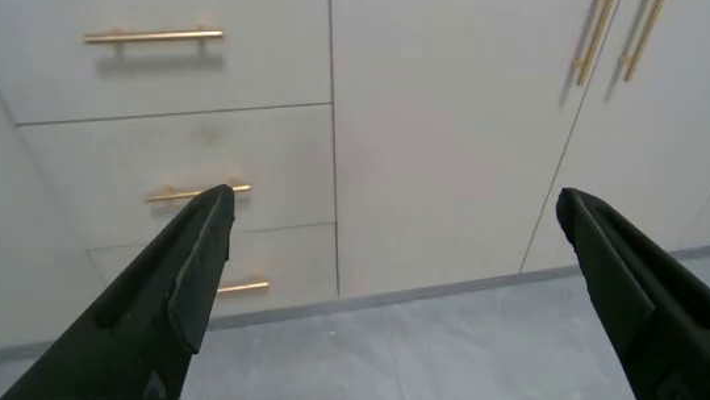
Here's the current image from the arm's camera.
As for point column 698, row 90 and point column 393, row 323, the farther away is point column 393, row 323.
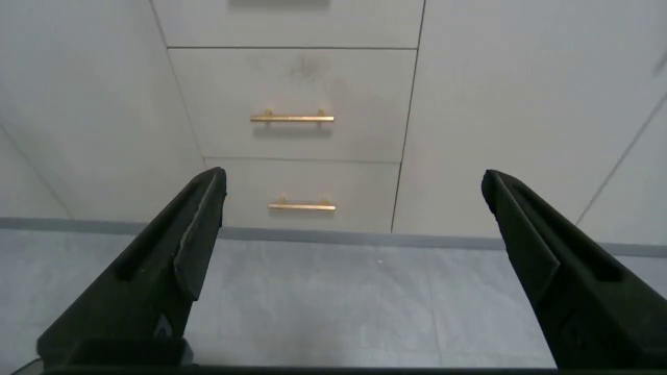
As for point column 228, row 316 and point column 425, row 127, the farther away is point column 228, row 316.
